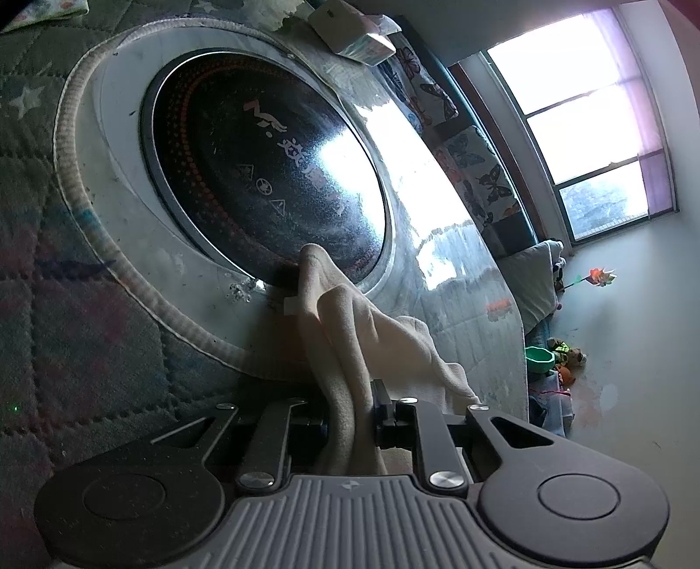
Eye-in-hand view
<question>Need the camera-distance difference: pixel (262, 36) minus the round black hob at pixel (263, 166). Measure in millimetres.</question>
<answer>Roughly 37 mm.</answer>
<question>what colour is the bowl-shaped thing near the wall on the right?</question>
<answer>green</answer>
<question>How far is pixel (256, 165) to pixel (519, 210) (millimetres)?</question>
<answer>About 2028 mm, straight-line.</answer>
<question>Please tell me the depth of pixel (602, 349) as seen from the camera. Measure in millimetres.</question>
<answer>1864 mm.</answer>
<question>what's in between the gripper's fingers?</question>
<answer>a piece of beige cloth</answer>
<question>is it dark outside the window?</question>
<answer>no, bright daylight is coming through the window.</answer>
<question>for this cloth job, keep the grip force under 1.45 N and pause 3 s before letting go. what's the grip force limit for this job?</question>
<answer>the grip force should stay under 1.45 N.</answer>
